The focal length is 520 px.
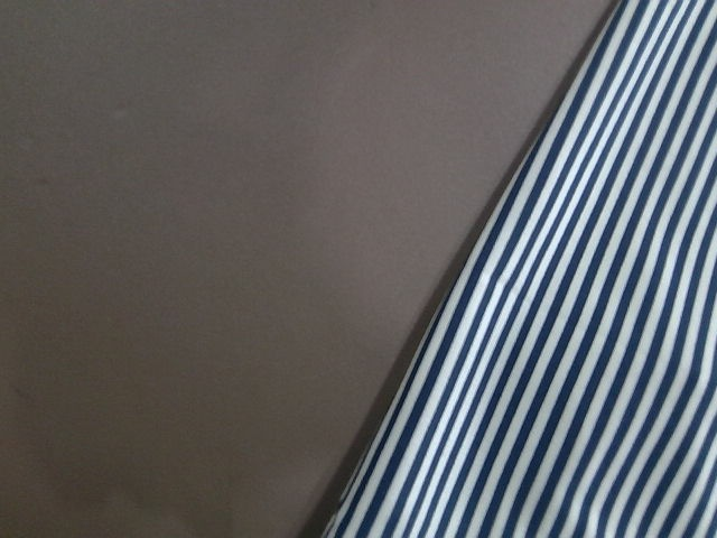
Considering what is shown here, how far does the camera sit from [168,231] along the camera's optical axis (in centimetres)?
16.7

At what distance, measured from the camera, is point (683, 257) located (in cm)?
17.1

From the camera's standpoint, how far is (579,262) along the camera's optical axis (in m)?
0.170

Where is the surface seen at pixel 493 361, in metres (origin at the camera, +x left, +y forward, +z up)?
(-0.043, 0.165, -0.028)

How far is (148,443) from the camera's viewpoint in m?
0.160

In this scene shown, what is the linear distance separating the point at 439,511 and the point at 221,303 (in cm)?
9.4

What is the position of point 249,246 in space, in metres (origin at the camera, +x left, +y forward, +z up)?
(0.035, 0.168, 0.008)

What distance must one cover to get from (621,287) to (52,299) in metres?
0.182

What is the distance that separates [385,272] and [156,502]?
0.100 metres

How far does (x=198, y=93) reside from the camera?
0.173 meters

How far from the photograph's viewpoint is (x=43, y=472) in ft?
0.518

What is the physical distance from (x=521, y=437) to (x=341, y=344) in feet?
0.209

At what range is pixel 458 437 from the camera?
16.3 cm

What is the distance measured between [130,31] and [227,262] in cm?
8.6

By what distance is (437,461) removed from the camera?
0.161m

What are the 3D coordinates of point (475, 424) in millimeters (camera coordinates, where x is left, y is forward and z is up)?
(-37, 164, -48)

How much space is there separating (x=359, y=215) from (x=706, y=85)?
5.02 inches

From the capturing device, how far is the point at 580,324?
0.168 metres
